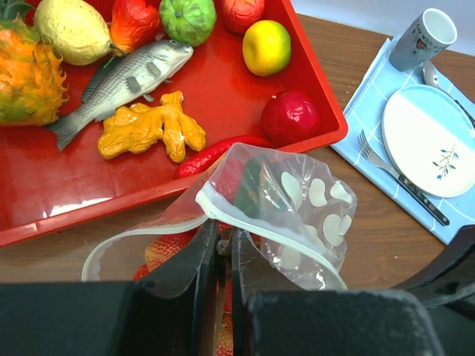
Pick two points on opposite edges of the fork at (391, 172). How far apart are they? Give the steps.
True span ≈ 19.5 cm
Edges: (357, 137), (439, 222)
Span in the image = √((439 − 357)² + (222 − 137)²) = 118 px
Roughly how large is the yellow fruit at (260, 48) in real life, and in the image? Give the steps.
True span ≈ 6.9 cm
Edges: (243, 48), (290, 48)
Span in the image = 290 − 243 = 47 px
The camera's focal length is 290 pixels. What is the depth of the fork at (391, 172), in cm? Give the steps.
Distance from the camera = focal length × true span ÷ span in the image = 290 × 19.5 ÷ 118 = 47.9 cm
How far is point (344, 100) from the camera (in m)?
0.487
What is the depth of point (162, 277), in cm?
7.8
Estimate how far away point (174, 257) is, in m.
0.095
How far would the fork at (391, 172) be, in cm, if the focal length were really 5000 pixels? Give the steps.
Distance from the camera = focal length × true span ÷ span in the image = 5000 × 19.5 ÷ 118 = 826.3 cm
